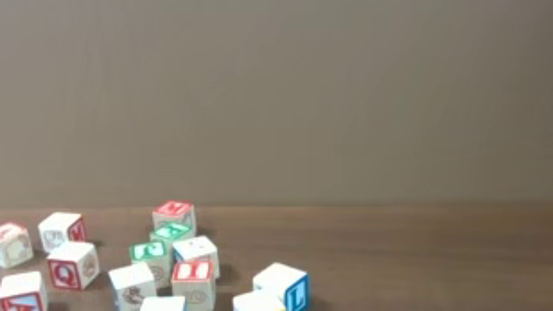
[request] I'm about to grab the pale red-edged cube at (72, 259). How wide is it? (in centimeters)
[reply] Maybe 4.0 centimeters.
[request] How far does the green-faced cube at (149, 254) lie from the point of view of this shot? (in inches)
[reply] 19.1 inches.
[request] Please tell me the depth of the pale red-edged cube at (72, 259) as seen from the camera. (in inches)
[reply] 19.2 inches or so.
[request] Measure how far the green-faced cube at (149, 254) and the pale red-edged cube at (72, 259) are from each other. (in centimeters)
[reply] About 6.6 centimeters.
